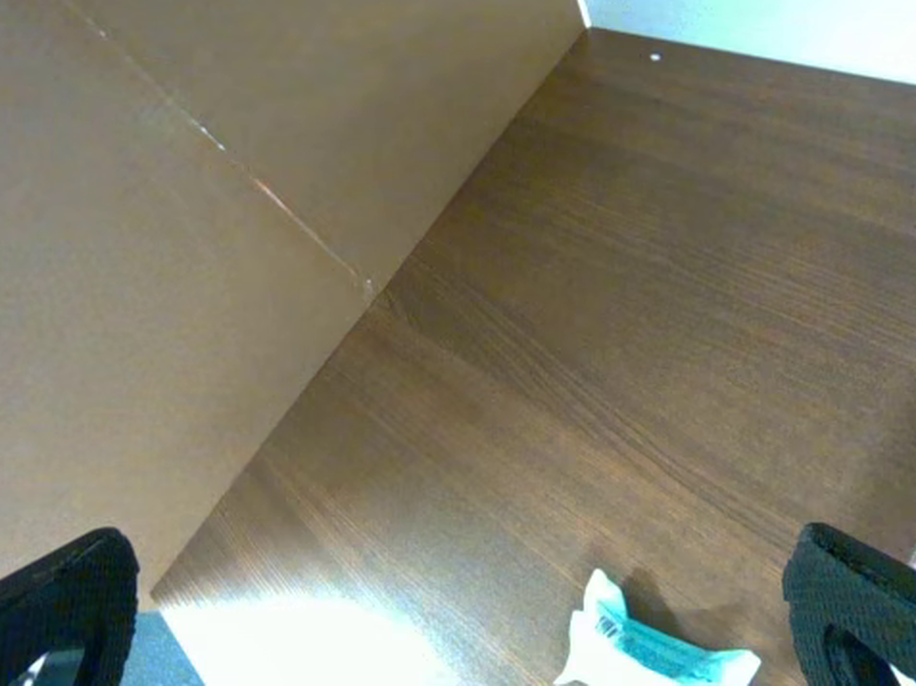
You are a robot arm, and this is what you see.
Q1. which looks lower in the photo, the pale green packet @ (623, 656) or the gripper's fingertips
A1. In the photo, the pale green packet @ (623, 656) appears lower than the gripper's fingertips.

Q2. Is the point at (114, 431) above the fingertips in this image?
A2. Yes.

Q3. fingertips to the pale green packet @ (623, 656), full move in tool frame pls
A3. The gripper should go 9.0 centimeters right, 29.0 centimeters down and 20.3 centimeters forward.

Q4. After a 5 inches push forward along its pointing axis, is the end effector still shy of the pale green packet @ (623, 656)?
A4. Yes.

